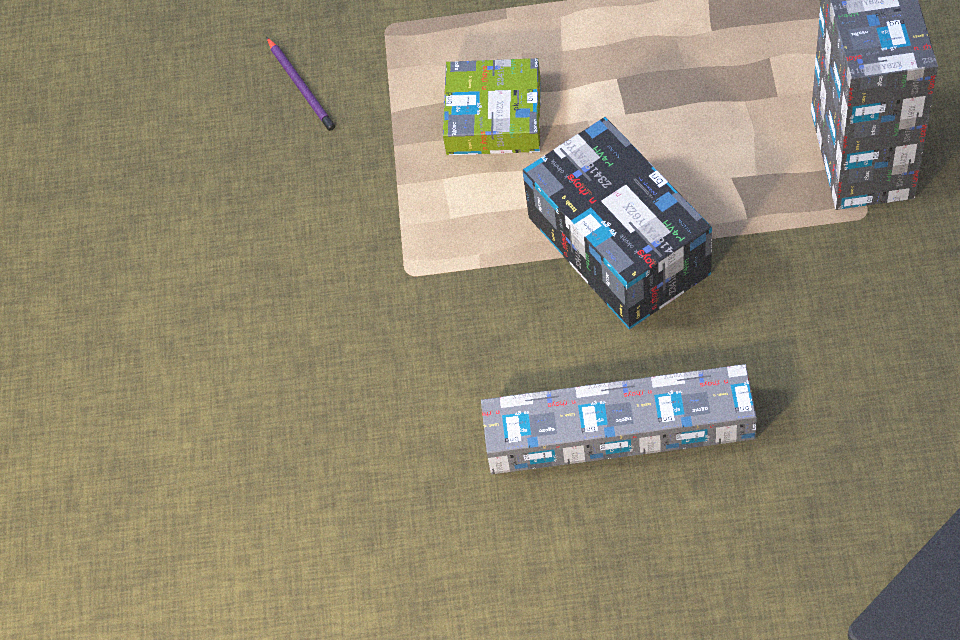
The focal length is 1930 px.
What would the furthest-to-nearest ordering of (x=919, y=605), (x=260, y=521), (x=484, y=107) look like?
(x=484, y=107), (x=260, y=521), (x=919, y=605)

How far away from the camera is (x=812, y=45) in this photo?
1574 millimetres

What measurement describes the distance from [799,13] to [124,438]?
2.121 ft

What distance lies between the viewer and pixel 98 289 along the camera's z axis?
1.520 meters

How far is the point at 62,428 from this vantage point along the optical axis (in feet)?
4.788

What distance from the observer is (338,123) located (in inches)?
62.20

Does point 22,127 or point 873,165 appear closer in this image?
point 873,165

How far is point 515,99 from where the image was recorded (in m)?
1.540

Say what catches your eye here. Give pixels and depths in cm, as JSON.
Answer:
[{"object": "pen", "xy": [301, 85], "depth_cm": 159.4}]

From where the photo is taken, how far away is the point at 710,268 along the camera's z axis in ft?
4.806

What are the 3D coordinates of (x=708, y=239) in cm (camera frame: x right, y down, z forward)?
(16.9, -5.9, 142.7)

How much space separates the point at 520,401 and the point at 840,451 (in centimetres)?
23.3

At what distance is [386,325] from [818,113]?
0.375 metres

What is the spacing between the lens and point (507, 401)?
1394 mm

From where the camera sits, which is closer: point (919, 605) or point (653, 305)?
point (919, 605)

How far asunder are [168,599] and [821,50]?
0.629 meters

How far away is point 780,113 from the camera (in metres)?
1.543

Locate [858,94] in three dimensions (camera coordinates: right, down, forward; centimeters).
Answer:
(26.8, -15.9, 136.6)
